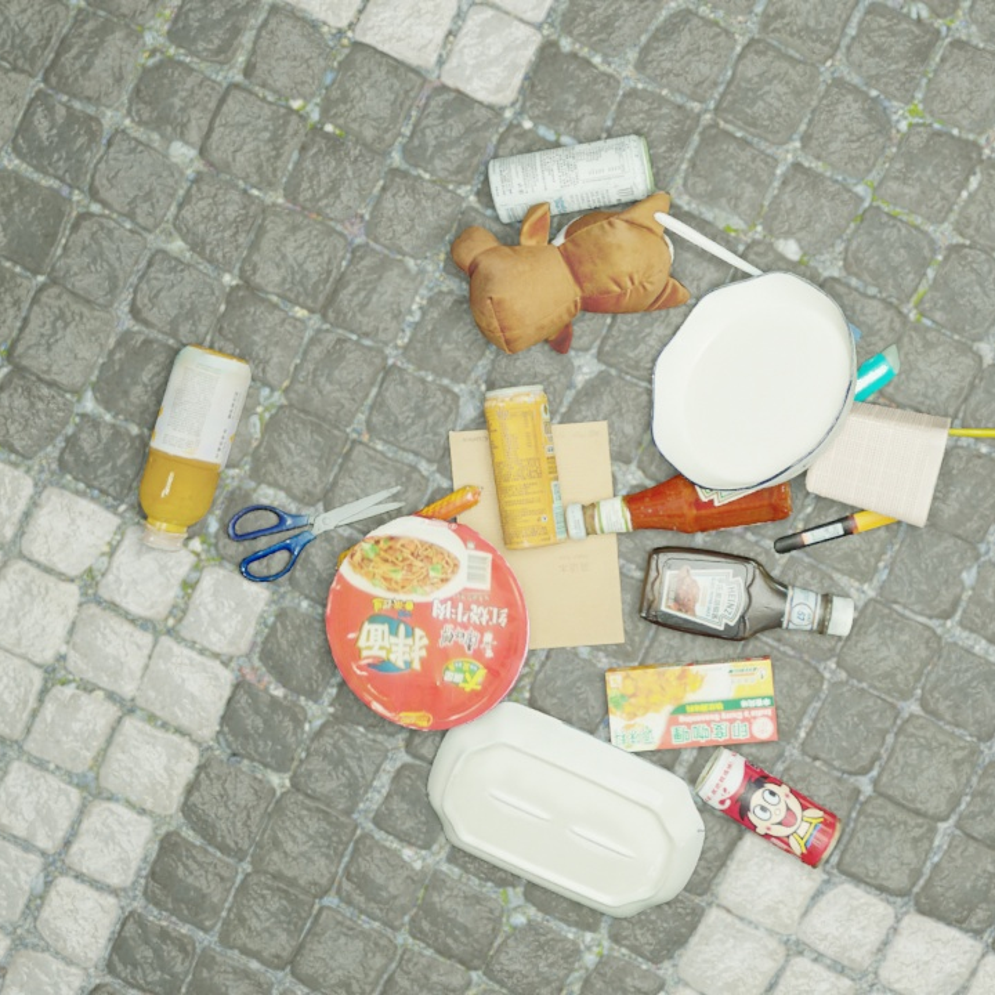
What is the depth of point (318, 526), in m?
1.193
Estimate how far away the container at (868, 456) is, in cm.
113.6
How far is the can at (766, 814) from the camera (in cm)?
117.5
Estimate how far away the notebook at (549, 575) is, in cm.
119.4
